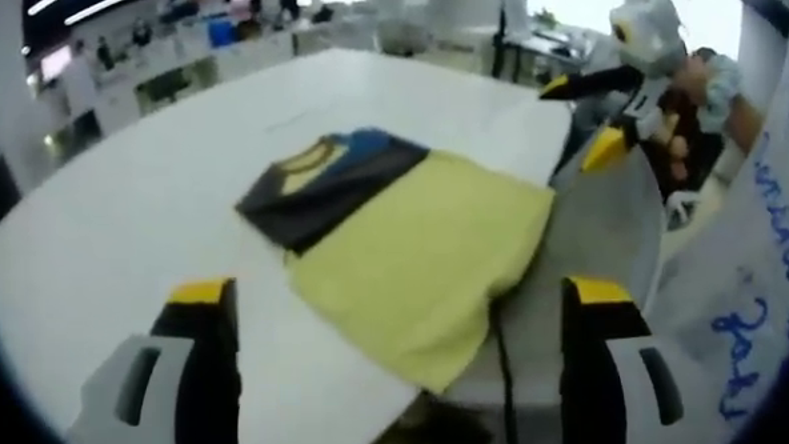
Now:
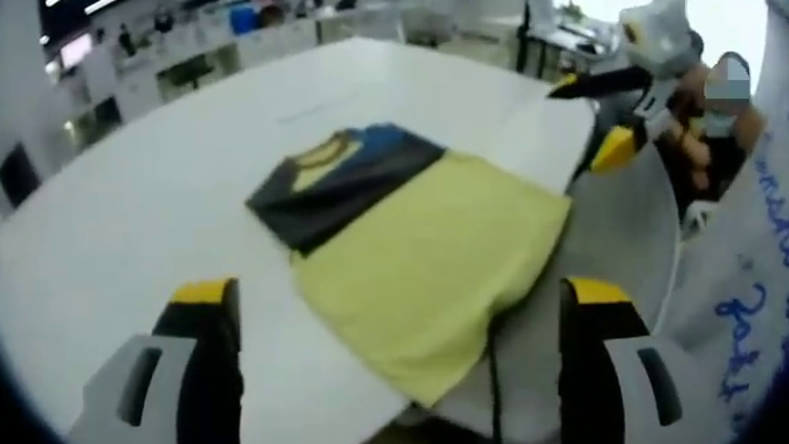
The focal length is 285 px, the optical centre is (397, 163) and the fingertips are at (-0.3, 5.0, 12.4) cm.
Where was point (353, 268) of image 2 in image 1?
[348, 265]
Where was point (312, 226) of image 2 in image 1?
[304, 226]
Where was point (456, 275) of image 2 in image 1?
[450, 266]
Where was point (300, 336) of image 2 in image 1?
[299, 333]
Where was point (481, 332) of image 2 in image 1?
[482, 317]
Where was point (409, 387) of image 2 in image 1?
[417, 375]
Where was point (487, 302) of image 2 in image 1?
[482, 290]
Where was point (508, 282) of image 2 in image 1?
[501, 271]
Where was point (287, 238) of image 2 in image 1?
[279, 239]
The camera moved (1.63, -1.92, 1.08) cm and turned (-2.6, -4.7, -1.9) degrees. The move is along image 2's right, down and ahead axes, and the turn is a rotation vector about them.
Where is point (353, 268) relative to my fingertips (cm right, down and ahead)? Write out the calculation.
In image 1: (348, 265)
Lens distortion: small
With the camera's turn undone = (348, 265) rotated by (2.6, 4.7, 1.9) degrees = (369, 248)
Disparity in y = 248 − 268 = -20 px
Pixels from centre = 248 − 163 = 85 px
Depth = (focal length × move down − pixels from centre × move ahead) / disparity = (285 × (-1.92) − 85 × 1.08) / (-20) = (-547.2 − 91.8) / (-20) = -639 / (-20) = 31.9 cm
Right of the camera ≈ -5.2 cm
Down from the camera ≈ 12.5 cm
Offset = (right, down, depth) − fingertips = (-5.2, 12.5, 31.9) − (-0.3, 5.0, 12.4) = (-4.9, 7.5, 19.5) cm
Would the fingertips close on that exact spot? no
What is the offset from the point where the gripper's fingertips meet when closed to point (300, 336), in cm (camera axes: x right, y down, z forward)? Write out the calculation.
In image 1: (299, 333)
Lens distortion: too large to triangulate
Depth by eye ≈ 24.6 cm
Right of the camera ≈ -10.3 cm
Down from the camera ≈ 18.3 cm
Offset = (right, down, depth) − fingertips = (-10.3, 18.3, 24.6) − (-0.3, 5.0, 12.4) = (-10.0, 13.3, 12.2) cm
Would the fingertips close on that exact spot? no
